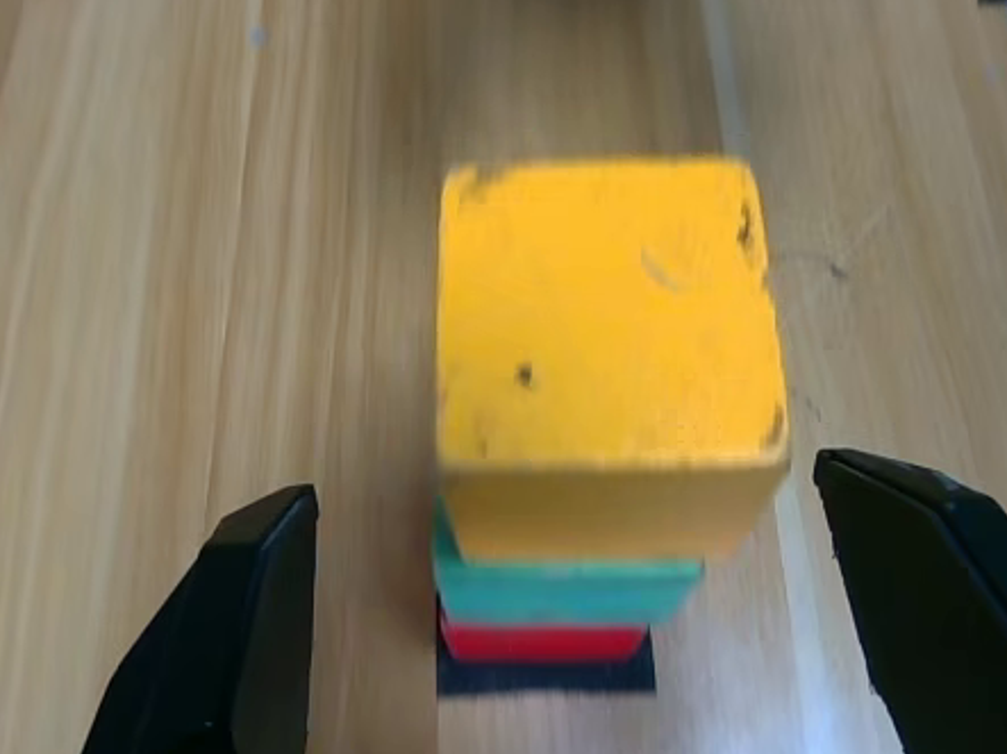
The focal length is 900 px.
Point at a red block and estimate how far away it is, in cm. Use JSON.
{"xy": [471, 641], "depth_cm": 18.4}
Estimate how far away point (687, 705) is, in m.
0.198
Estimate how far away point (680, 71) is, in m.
0.263
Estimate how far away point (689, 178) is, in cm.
11.0
